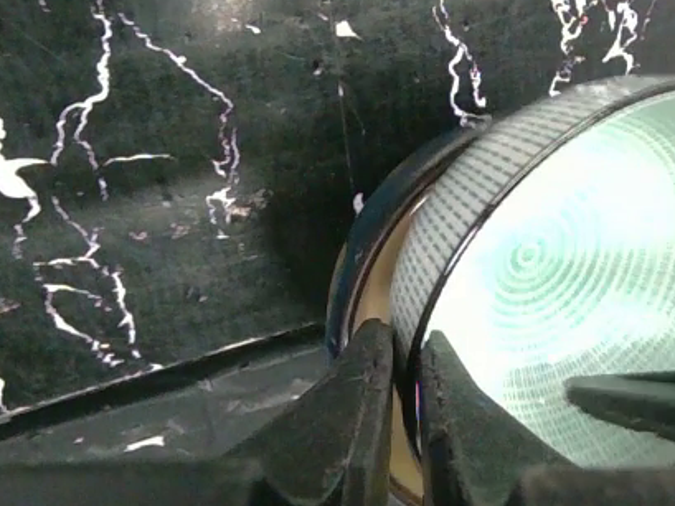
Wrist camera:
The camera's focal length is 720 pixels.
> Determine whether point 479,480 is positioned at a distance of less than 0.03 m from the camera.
no
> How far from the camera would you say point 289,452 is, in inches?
around 3.2 in
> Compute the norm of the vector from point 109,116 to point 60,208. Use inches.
around 1.2 in
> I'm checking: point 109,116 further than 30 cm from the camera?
no
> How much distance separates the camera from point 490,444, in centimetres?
around 8.2 cm
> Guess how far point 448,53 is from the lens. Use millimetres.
around 216 mm
